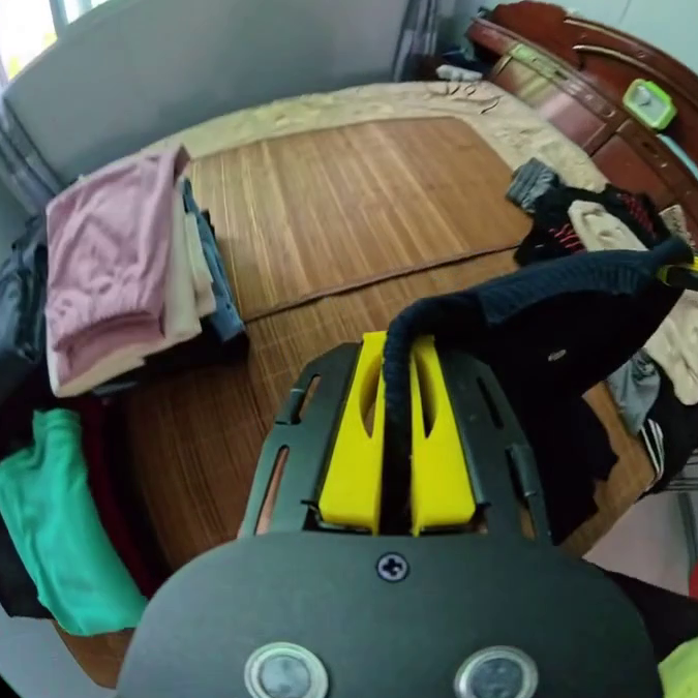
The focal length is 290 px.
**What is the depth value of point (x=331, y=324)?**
Roughly 60.2cm.

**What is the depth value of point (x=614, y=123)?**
Roughly 61.1cm.

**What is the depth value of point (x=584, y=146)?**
Roughly 77.0cm.

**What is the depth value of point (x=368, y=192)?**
Roughly 74.0cm.

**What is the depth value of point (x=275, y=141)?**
Roughly 83.2cm.

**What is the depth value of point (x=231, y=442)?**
Roughly 51.6cm.

